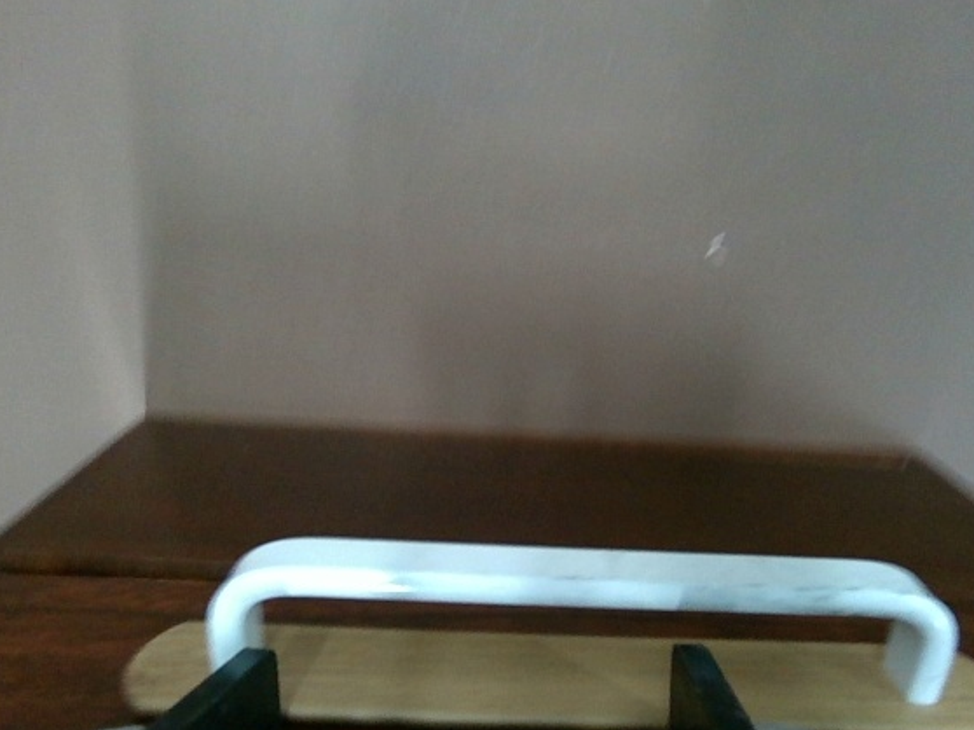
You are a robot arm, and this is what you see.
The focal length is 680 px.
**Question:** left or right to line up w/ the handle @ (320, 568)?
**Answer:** left

